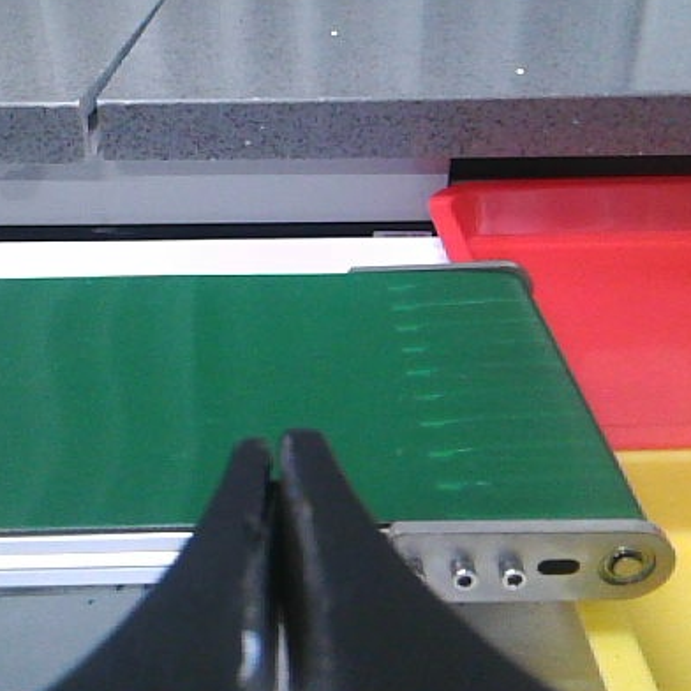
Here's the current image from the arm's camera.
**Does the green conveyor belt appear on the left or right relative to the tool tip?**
Left.

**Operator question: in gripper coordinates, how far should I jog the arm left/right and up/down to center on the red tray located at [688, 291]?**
Right: 23.0 cm, down: 11.6 cm.

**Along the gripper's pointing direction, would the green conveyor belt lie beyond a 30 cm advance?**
No.

